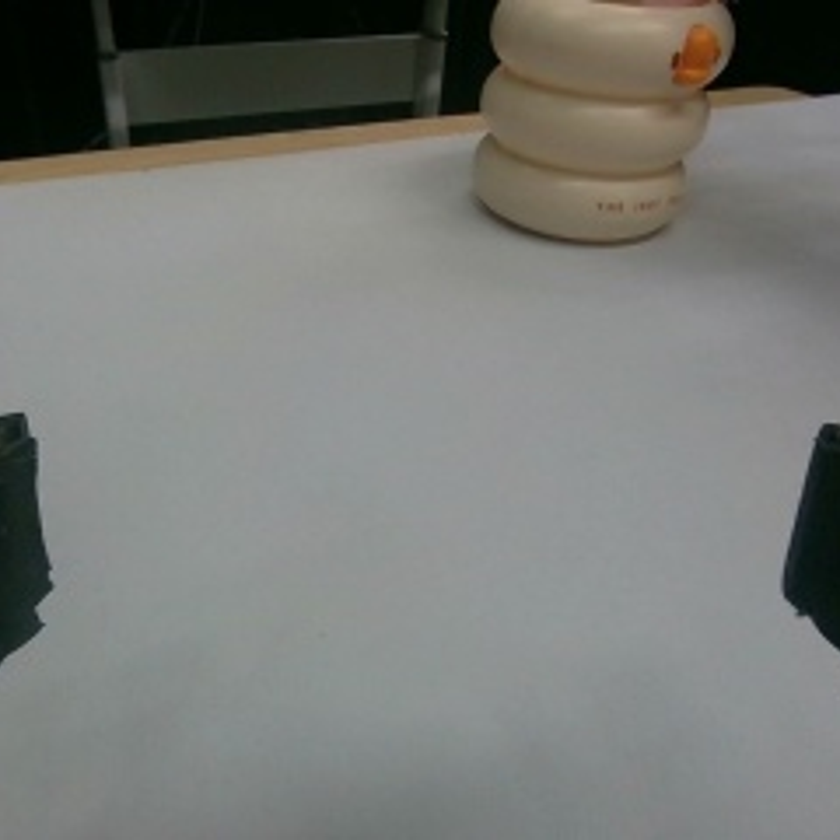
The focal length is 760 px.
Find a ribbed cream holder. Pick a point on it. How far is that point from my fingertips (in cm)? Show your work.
Where the fingertips would meet: at (407, 471), depth ~ 11.4 cm
Ribbed cream holder: at (593, 96), depth ~ 31.6 cm
Ahead = object depth - fingertip depth = 31.6 - 11.4 = 20.2 cm
Right of the fingertips ~ 9.5 cm
Down from the fingertips ~ -14.3 cm
Straight-line distance = sqrt(ahead**2 + right**2 + down**2) = sqrt(20.2**2 + 9.5**2 + (-14.3)**2) = 26.5 cm
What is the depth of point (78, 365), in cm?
26.2
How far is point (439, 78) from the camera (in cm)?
183.8
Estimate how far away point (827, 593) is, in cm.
8.3
